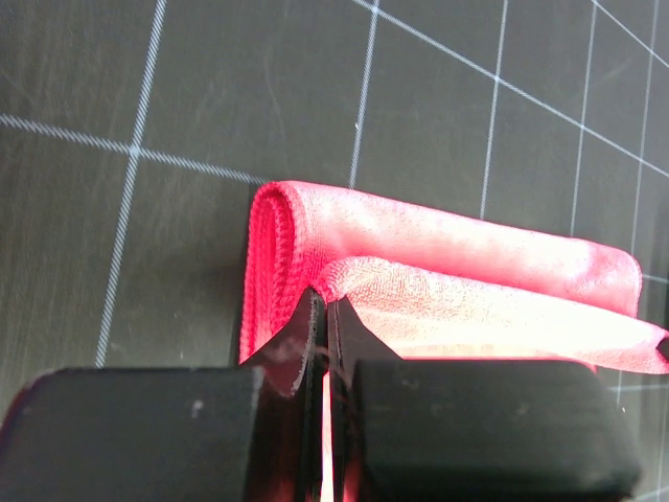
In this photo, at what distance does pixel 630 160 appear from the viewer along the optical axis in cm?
37.7

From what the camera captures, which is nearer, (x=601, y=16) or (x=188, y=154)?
(x=188, y=154)

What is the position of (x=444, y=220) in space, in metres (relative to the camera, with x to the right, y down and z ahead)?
(0.060, -0.018, 0.227)

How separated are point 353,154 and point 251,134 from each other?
0.057 meters

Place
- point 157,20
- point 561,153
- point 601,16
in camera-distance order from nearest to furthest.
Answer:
point 157,20
point 561,153
point 601,16

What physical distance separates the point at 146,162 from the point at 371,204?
10.0 cm

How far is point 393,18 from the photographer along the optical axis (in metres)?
0.232

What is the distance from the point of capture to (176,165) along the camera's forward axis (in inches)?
6.79

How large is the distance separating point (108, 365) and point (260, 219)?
0.280 feet

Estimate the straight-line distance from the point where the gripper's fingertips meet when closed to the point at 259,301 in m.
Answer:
0.046

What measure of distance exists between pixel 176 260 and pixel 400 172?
13.2 cm

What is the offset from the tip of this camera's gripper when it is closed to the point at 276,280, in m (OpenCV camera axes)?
(-0.021, -0.007, 0.020)

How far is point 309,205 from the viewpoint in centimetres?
17.1

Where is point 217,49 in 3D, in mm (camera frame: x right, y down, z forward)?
(-52, -91, 181)

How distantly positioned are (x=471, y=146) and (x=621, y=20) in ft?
0.784

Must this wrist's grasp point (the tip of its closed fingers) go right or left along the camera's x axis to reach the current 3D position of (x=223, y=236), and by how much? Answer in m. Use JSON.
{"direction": "left", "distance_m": 0.047}

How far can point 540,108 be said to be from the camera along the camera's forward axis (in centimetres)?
30.5

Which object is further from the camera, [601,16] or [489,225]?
[601,16]

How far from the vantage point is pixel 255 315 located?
0.186m

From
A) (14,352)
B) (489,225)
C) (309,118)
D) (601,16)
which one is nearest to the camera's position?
(14,352)

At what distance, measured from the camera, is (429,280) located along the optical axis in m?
0.168

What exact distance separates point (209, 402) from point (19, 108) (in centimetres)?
16.5

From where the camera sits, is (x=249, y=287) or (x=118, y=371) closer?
(x=118, y=371)

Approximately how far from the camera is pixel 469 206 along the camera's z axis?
26.6 cm

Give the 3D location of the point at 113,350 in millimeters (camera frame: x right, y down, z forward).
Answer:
(-88, 39, 161)

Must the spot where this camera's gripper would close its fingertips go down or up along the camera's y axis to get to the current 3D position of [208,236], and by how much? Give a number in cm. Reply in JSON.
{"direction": "up", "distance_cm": 2.5}

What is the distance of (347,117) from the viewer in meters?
0.216
